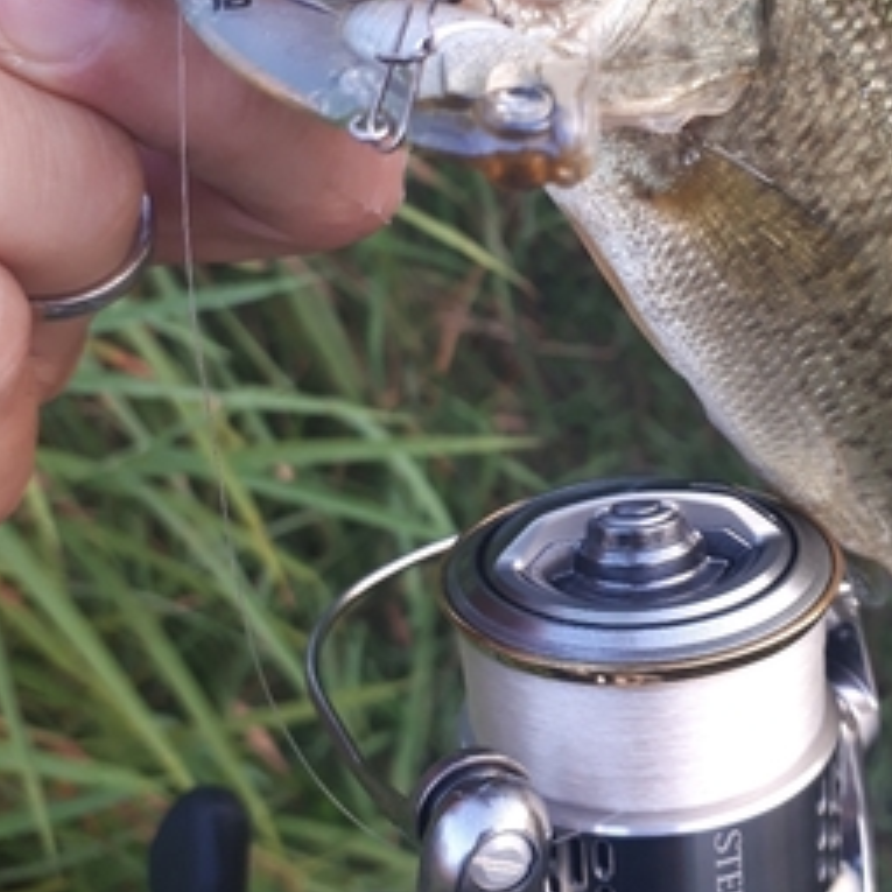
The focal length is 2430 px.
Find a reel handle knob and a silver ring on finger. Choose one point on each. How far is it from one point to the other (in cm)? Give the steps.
Reel handle knob: pixel (201, 865), depth ~ 29.0 cm
Silver ring on finger: pixel (106, 285), depth ~ 29.5 cm
Offset in the image plane ~ 7.1 cm
Depth offset = 29.5 - 29.0 = 0.5 cm
Straight-line distance = sqrt(offset in the image plane**2 + depth offset**2) = sqrt(7.1**2 + 0.5**2) = 7.1 cm
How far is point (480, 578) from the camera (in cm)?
26.1
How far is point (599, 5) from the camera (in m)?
0.26
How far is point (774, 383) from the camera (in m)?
0.28
